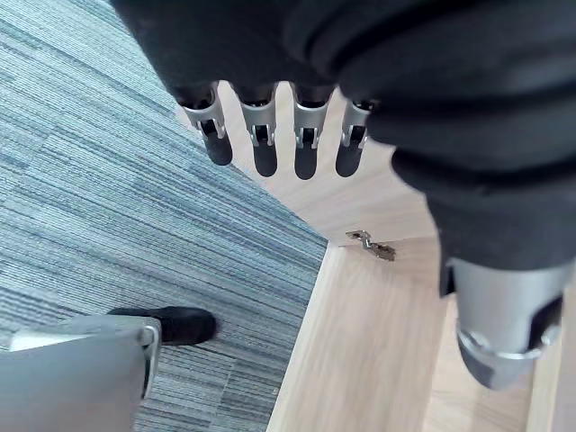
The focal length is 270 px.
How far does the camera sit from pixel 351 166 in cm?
16.0

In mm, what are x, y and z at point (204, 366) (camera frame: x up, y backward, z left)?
(-281, -535, 180)

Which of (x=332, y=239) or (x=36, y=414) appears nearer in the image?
(x=36, y=414)

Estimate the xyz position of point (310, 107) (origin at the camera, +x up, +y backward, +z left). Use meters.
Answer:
(0.054, -0.127, -0.007)

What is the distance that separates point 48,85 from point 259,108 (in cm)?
59.7

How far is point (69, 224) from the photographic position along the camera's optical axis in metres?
0.478

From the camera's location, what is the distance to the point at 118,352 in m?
0.284

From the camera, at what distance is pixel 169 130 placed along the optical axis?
0.560m

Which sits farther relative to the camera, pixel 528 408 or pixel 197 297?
pixel 197 297

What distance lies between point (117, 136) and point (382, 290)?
640 mm

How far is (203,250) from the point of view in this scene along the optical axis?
1.836 ft

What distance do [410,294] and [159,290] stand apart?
21.97 inches

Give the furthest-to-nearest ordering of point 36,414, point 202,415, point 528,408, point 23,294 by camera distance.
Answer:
1. point 202,415
2. point 23,294
3. point 528,408
4. point 36,414

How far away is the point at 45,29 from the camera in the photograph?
492mm

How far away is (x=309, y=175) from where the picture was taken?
183 mm

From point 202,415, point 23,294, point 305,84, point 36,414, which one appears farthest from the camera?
point 202,415

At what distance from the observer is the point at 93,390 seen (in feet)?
0.679

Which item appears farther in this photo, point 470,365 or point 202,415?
point 202,415

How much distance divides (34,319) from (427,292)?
31.25 inches

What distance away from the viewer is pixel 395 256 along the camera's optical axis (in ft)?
1.751

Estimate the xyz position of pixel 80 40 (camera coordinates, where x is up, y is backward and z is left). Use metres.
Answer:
(0.348, -0.512, 0.410)

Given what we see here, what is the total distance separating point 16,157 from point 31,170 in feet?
0.099

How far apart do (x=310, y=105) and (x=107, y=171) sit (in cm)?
52.7
